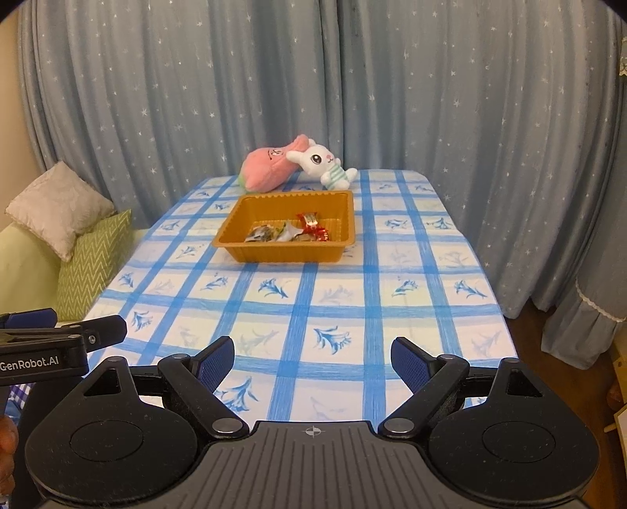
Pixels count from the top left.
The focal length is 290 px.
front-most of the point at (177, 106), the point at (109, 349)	The point at (109, 349)
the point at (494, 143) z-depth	88.6 centimetres
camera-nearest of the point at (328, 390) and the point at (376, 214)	The point at (328, 390)
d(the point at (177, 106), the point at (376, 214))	84.1 centimetres
